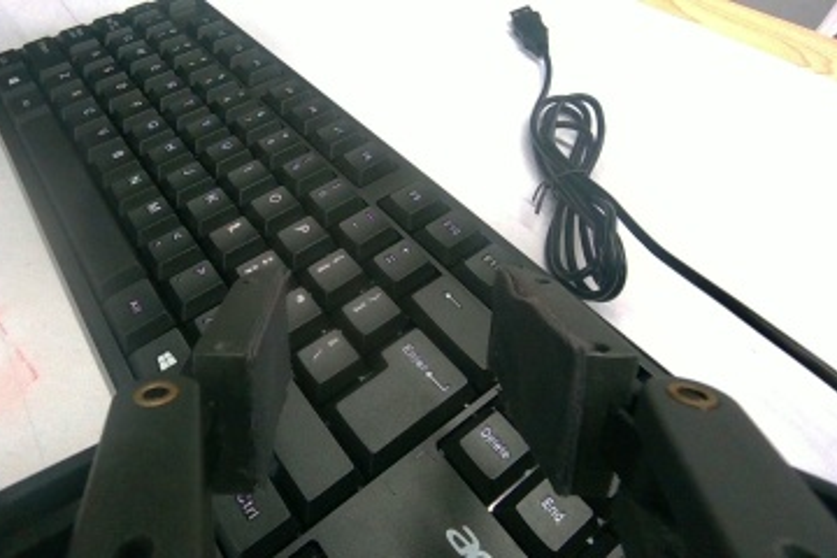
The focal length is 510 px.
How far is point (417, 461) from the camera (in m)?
0.128
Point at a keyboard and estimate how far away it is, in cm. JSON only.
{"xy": [203, 173], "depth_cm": 19.2}
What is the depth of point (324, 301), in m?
0.155
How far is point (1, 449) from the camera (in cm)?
15.0
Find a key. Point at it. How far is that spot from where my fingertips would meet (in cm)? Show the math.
Where the fingertips would meet: at (385, 307), depth ≈ 11.2 cm
Key: at (403, 403), depth ≈ 13.4 cm
Forward = object depth − fingertip depth = 13.4 − 11.2 = 2.2 cm
Right of the fingertips ≈ 0.6 cm
Down from the fingertips ≈ 2.7 cm
Total distance = √(forward² + right² + down²) = √(2.2² + 0.6² + 2.7²) = 3.5 cm
